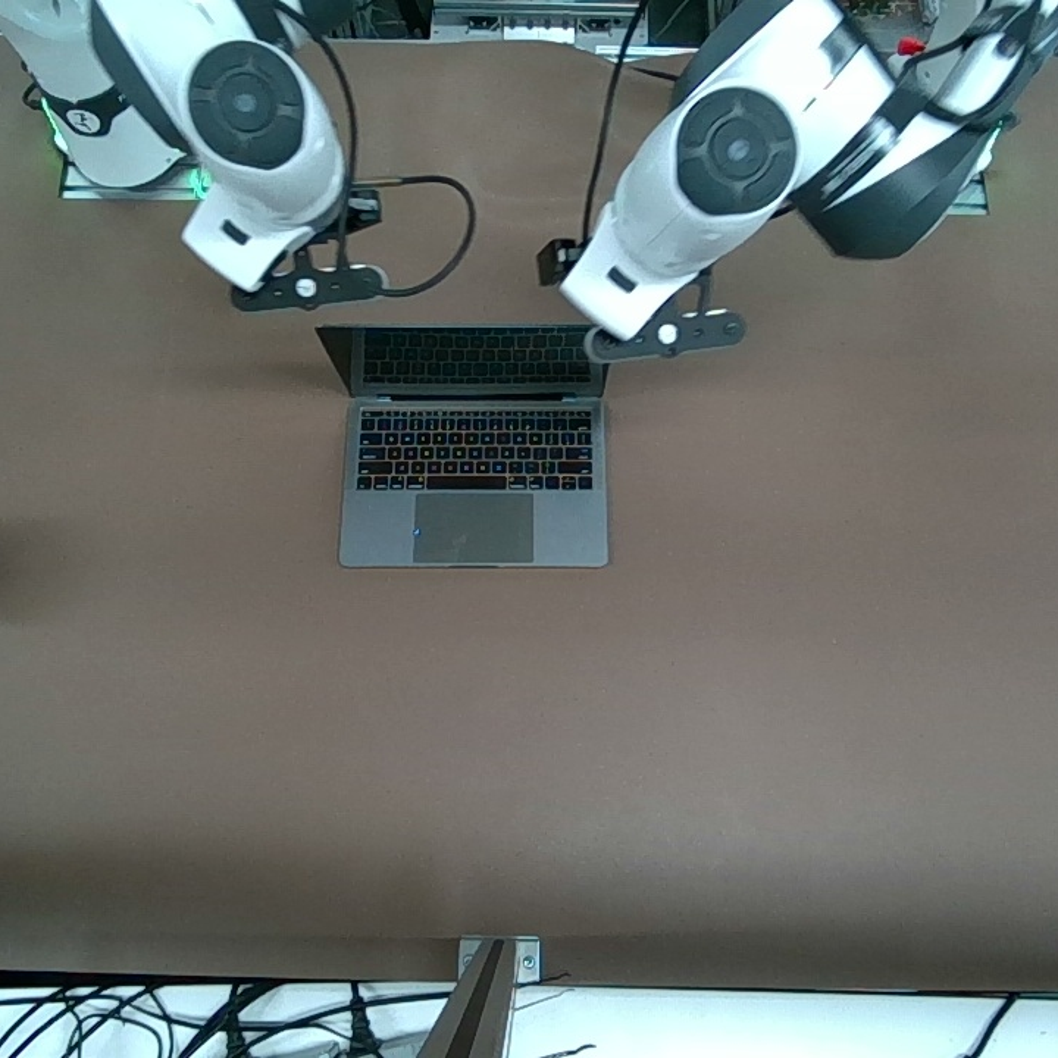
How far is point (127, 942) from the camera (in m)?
0.96
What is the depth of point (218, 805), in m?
1.01
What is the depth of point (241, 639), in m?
1.07
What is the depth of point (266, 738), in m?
1.03
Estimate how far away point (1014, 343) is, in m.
1.18
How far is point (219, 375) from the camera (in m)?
1.17
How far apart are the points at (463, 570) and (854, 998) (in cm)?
59.3
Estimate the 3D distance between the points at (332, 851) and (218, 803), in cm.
13.2
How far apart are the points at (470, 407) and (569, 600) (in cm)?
26.1
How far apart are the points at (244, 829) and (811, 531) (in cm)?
70.7
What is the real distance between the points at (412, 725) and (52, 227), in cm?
80.0
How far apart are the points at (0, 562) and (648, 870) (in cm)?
79.6
